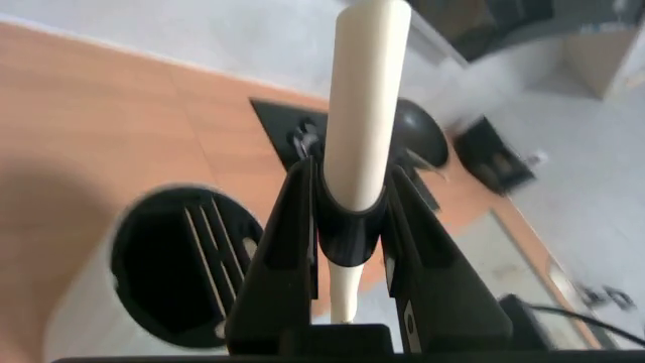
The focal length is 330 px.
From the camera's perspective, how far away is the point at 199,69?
0.775 m

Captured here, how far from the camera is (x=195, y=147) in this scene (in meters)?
0.611

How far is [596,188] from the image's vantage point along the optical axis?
1689mm

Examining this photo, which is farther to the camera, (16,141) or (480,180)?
(480,180)

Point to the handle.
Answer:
(365, 131)

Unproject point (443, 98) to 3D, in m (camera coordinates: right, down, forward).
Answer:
(0.562, -0.395, 1.500)

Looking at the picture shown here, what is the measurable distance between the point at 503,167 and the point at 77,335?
189.1 cm

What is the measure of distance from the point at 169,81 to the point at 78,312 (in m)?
0.533

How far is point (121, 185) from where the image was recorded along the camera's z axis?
0.465 m

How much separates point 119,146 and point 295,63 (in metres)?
0.552

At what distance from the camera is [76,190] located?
419 millimetres

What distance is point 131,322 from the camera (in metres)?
0.208

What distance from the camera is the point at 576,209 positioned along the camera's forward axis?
168.7cm

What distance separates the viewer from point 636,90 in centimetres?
154.1

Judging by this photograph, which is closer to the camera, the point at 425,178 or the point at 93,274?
the point at 93,274

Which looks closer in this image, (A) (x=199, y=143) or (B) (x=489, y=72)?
(A) (x=199, y=143)

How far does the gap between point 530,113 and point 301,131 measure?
1584mm

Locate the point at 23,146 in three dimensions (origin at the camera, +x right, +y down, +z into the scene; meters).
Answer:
(-0.370, -0.047, 0.407)
